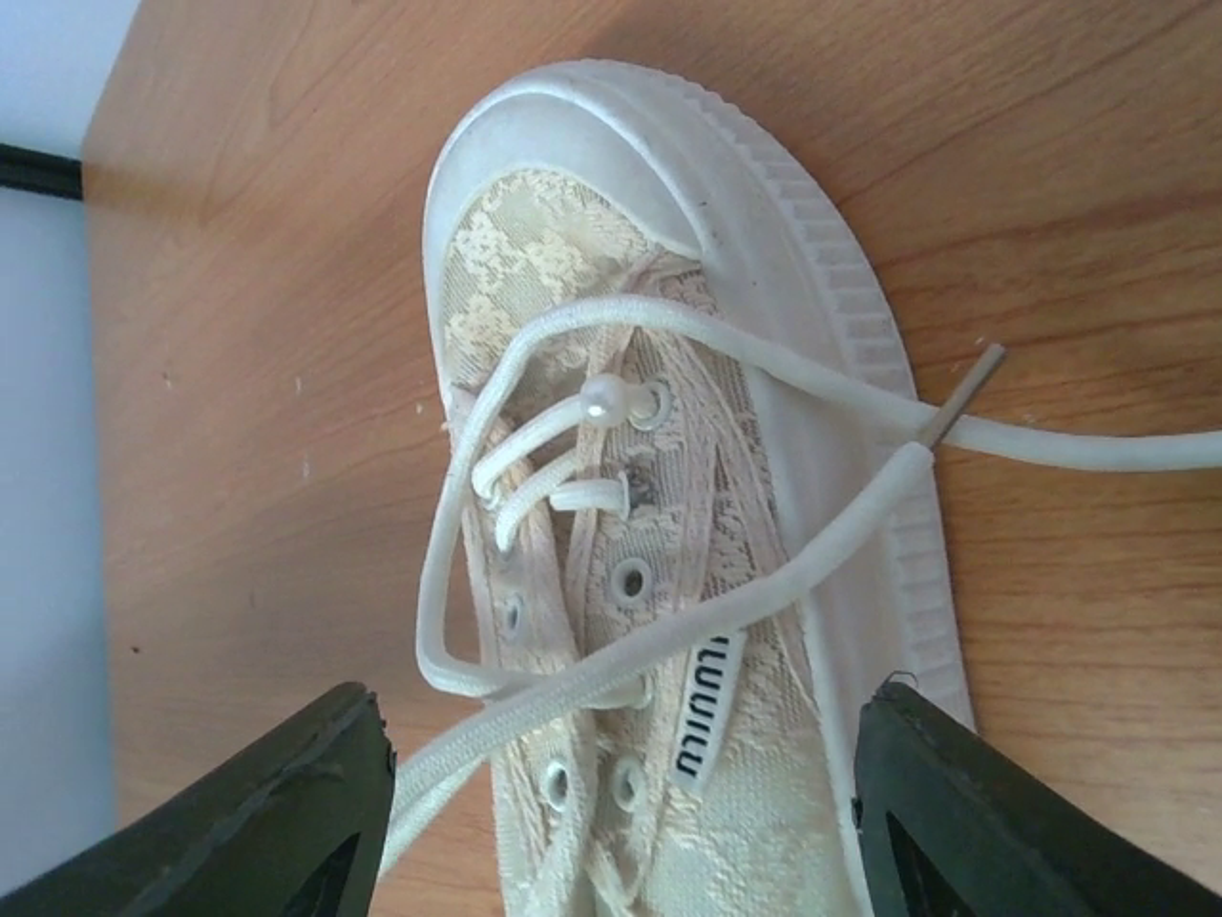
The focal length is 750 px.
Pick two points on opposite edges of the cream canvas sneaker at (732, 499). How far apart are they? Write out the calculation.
Physical span ≈ 9.8 cm
Edges: (444, 481), (938, 512)
Span in the image = √((938 - 444)² + (512 - 481)²) = 495 px
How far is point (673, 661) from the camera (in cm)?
11.7
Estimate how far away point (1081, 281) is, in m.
0.12
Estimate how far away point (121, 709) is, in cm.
59.0
